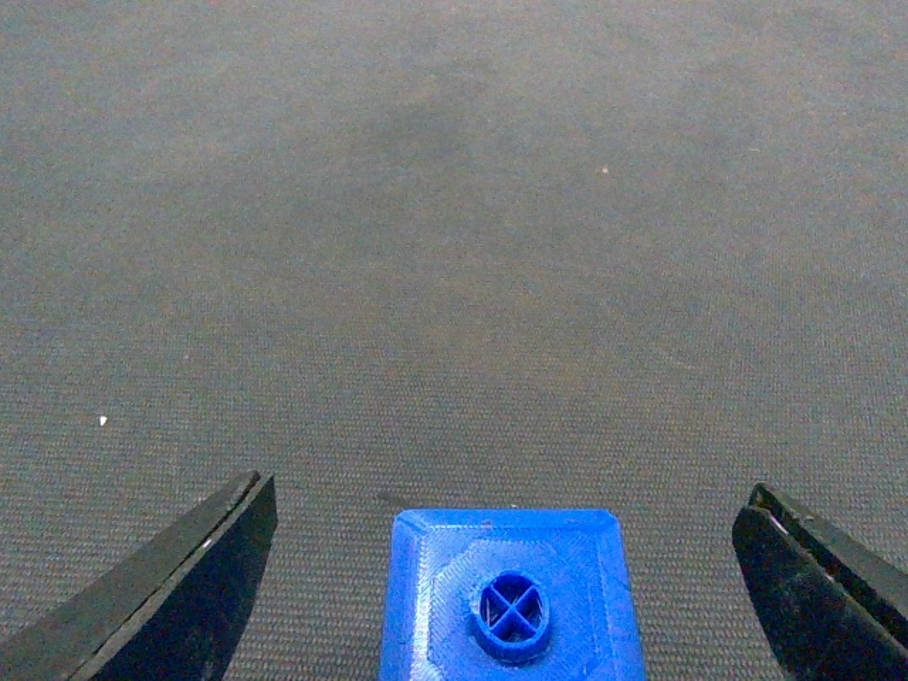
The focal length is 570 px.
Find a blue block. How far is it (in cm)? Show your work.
Position in the image: (502, 595)
Opposite edges: (388, 595), (630, 595)
Size in pixels = 630 - 388 = 242 px
Physical size ≈ 4.4 cm
Depth = focal length × physical size / size in pixels = 570 × 4.4 / 242 = 10.4 cm
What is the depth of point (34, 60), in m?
0.512
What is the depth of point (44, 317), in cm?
25.9
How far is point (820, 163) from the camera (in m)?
0.359
